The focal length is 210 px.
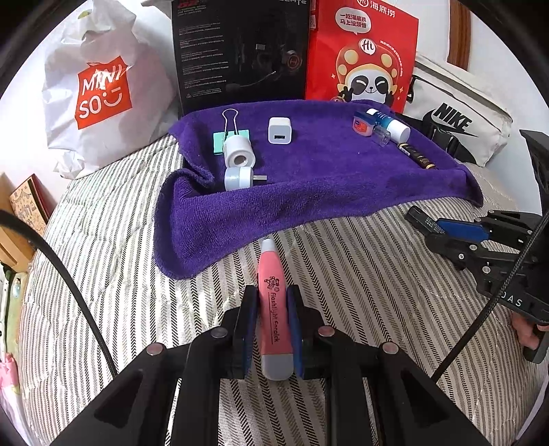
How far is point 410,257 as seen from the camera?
0.470 ft

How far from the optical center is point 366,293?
12.7 centimetres

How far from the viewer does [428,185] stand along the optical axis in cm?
16.9

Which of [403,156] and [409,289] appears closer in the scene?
[409,289]

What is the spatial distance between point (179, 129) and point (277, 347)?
25.7 cm

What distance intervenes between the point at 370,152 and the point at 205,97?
257 millimetres

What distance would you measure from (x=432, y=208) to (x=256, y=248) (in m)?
0.196

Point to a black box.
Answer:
(240,51)

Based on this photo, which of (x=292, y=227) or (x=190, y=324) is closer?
(x=190, y=324)

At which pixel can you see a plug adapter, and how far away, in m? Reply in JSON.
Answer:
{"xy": [237, 178], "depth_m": 0.161}

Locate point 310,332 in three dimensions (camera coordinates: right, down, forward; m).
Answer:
(0.016, 0.039, 0.080)

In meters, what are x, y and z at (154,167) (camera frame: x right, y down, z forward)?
(-0.146, -0.088, 0.224)

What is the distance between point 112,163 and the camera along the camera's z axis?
24.1 cm

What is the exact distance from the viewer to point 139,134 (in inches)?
9.27

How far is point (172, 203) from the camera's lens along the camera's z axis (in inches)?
5.04

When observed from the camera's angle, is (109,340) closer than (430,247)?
Yes

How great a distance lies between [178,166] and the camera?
0.221 metres

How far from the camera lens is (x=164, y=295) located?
12.5 centimetres

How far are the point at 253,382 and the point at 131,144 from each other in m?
0.325
